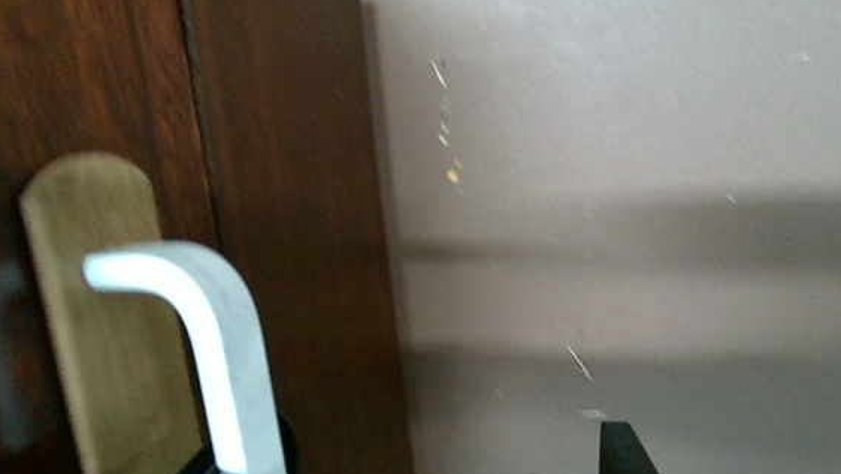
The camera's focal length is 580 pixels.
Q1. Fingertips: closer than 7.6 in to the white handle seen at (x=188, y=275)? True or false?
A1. True

